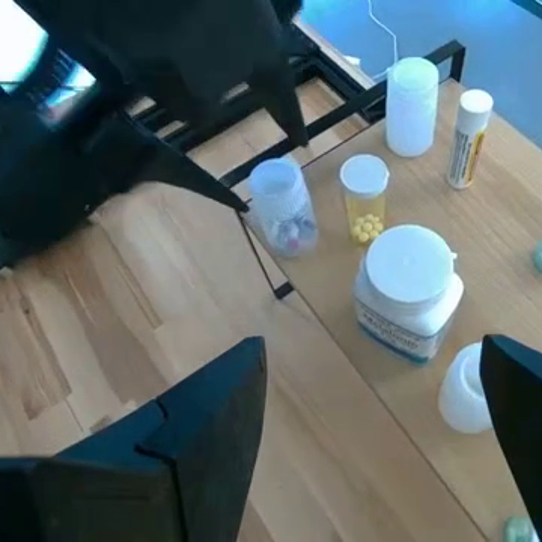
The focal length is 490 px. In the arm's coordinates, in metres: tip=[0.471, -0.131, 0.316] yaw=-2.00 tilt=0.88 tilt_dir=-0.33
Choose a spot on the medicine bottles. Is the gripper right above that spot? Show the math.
Medicine bottles: at (408, 294)
Spot straight below the gripper: (397, 494)
Error right in the image ≈ 0.011 m
Error up in the image ≈ 0.059 m
Image right, in the arm's axes = (cos(yaw), sin(yaw)) = (cos(-2.00), sin(-2.00)) = (-0.416, -0.909)
Image up, in the arm's axes = (-sin(yaw), cos(yaw)) = (0.909, -0.416)
Move = error right × image right + error up × image up = 0.011 × (-0.416, -0.909) + 0.059 × (0.909, -0.416) = (0.049, -0.035) m
Goal = tip + move = (0.471, -0.131) + (0.049, -0.035) = (0.520, -0.166) m
Distance to move = √(0.049² + (-0.035)²) = 0.060 m
Lined up (within 0.02 m)? 0.060 ≥ 0.02, so no
